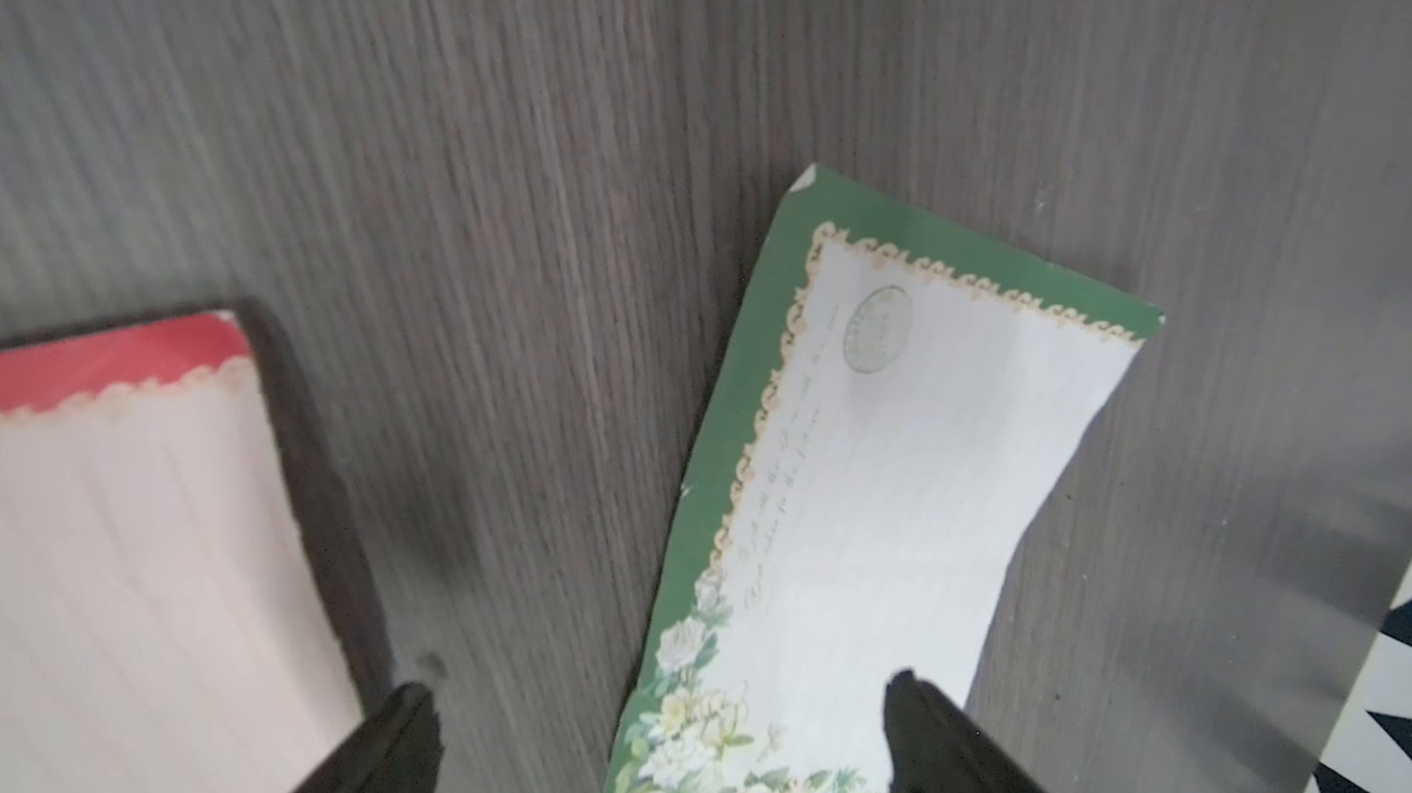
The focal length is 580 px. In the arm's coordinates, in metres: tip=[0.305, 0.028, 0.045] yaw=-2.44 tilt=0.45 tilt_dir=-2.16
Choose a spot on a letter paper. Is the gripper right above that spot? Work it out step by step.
Letter paper: pixel (869, 518)
Spot straight below the gripper: (595, 602)
Error right in the image ≈ 0.069 m
Error up in the image ≈ 0.003 m
Image right, in the arm's axes = (cos(yaw), sin(yaw)) = (cos(-2.44), sin(-2.44)) = (-0.764, -0.645)
Image up, in the arm's axes = (-sin(yaw), cos(yaw)) = (0.645, -0.764)
Move = error right × image right + error up × image up = 0.069 × (-0.764, -0.645) + 0.003 × (0.645, -0.764) = (-0.051, -0.047) m
New position = tip + move = (0.305, 0.028) + (-0.051, -0.047) = (0.254, -0.019) m
Length of the move = √((-0.051)² + (-0.047)²) = 0.069 m
Lined up (within 0.02 m)? 0.069 ≥ 0.02, so no
